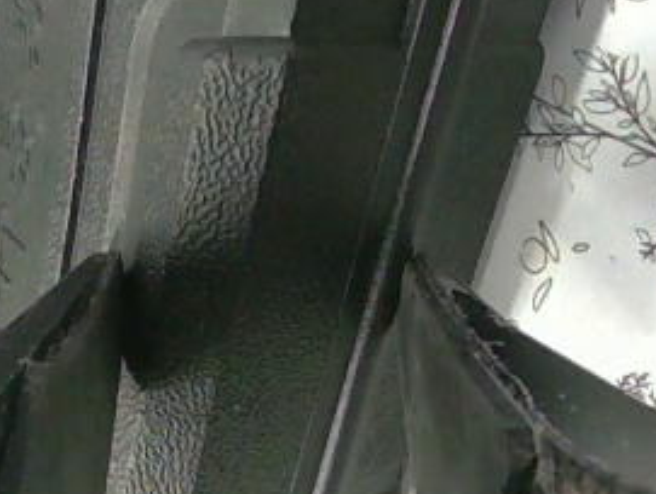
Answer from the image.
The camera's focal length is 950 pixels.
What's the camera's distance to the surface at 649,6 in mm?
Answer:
Roughly 144 millimeters
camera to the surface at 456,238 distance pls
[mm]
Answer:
Roughly 152 millimeters
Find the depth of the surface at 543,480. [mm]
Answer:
Roughly 74 millimeters
